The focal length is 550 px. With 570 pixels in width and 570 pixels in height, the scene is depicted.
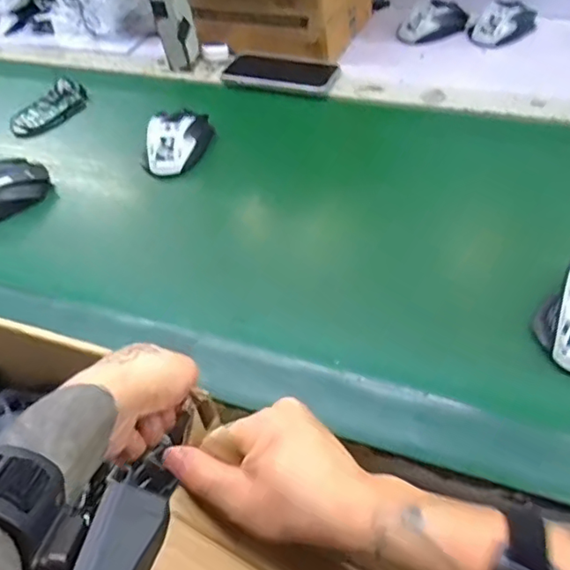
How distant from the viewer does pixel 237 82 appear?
2.504 ft

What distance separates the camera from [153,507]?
268 mm

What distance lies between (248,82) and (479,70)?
0.336m

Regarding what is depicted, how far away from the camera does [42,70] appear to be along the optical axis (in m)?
0.875

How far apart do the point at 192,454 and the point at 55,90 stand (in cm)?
63.7

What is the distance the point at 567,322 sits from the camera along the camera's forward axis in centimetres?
43.0

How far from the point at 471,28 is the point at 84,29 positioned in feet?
2.128

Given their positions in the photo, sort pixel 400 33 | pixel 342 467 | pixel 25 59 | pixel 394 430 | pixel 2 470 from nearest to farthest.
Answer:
pixel 2 470 < pixel 342 467 < pixel 394 430 < pixel 400 33 < pixel 25 59

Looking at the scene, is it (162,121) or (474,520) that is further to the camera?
(162,121)

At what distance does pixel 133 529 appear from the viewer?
255mm

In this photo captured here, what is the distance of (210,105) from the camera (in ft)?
2.451

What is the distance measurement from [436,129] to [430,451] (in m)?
0.407

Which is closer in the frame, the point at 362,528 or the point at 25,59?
the point at 362,528

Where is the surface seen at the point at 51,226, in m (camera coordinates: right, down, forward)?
(-0.265, -0.068, 0.645)

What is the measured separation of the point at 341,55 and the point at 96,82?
371mm

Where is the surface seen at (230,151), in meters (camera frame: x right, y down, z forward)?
(-0.069, -0.171, 0.700)

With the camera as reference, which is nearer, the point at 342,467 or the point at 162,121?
the point at 342,467

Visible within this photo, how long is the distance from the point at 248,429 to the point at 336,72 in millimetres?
601

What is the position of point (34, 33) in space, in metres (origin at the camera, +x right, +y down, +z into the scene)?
(-0.435, -0.441, 0.958)

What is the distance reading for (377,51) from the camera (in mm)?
797

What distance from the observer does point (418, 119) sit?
0.669 meters

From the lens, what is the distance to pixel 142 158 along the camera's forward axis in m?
0.671

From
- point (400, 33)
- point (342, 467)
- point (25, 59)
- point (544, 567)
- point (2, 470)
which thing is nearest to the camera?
point (2, 470)
